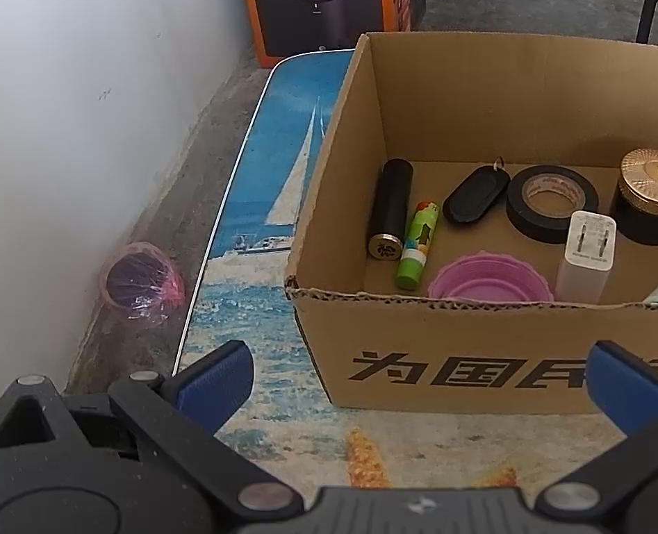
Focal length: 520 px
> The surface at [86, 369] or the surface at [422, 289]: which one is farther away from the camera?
the surface at [86, 369]
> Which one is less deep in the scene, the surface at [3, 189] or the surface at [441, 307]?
the surface at [441, 307]
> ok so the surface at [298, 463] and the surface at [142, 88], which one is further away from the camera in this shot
the surface at [142, 88]
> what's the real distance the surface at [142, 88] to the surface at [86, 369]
about 0.602 m
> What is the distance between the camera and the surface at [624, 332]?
about 0.177 m
